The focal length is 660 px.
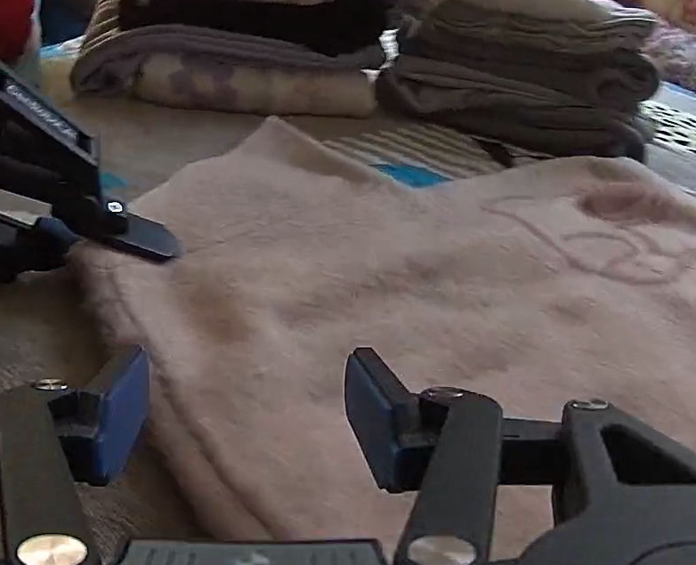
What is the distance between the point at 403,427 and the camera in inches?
3.96

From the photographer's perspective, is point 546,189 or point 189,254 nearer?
point 189,254

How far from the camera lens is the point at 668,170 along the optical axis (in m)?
0.585

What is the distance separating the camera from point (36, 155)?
21.1 cm

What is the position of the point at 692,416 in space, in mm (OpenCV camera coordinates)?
(145, 59, 247)

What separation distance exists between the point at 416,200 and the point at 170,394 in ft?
0.667

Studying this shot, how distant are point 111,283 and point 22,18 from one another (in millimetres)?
317

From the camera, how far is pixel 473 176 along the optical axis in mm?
475

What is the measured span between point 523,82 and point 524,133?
0.046m

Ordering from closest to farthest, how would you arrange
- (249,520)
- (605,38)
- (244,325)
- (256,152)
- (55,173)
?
(249,520)
(55,173)
(244,325)
(256,152)
(605,38)

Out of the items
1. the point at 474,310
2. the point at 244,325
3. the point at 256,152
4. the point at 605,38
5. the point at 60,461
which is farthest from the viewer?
the point at 605,38

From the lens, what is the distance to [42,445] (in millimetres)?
76

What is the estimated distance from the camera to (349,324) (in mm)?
272

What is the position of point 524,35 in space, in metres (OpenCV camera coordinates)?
(0.162, -0.213, 0.546)

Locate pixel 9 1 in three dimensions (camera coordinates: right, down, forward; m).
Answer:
(-0.256, -0.214, 0.428)

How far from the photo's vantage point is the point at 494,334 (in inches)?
11.11

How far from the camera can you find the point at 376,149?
0.492 meters

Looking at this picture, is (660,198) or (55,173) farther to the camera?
(660,198)

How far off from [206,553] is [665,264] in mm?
372

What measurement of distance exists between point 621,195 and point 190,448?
352 millimetres

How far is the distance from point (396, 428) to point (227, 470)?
4.39 inches

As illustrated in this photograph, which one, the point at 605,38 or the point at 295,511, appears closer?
the point at 295,511

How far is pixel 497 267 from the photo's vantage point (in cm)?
32.2
